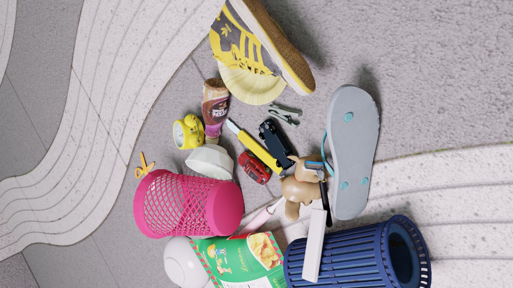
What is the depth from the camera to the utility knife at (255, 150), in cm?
83.2
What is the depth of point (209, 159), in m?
0.850
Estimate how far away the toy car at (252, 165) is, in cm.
84.3
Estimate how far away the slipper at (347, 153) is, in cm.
66.6
